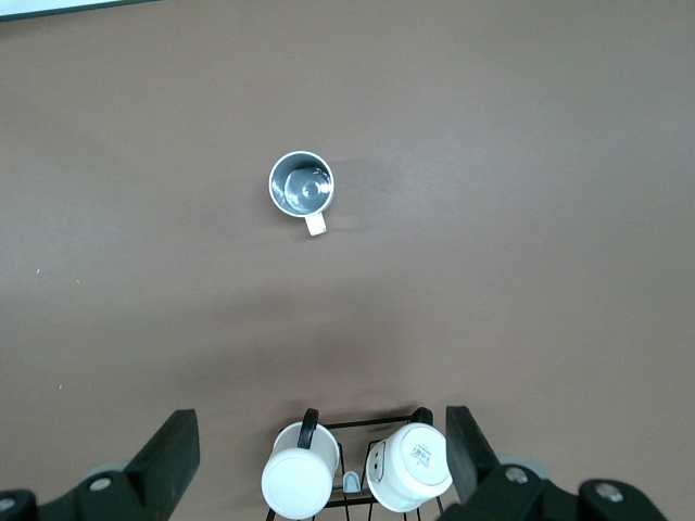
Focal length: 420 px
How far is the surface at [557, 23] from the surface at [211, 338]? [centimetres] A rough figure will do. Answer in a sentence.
The estimated distance from the surface at [211, 338] to the surface at [557, 23] is 69 centimetres.
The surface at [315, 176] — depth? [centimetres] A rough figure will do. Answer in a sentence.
From the lens, the surface at [315, 176] is about 61 centimetres away.
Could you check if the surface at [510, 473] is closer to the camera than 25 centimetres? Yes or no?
Yes.
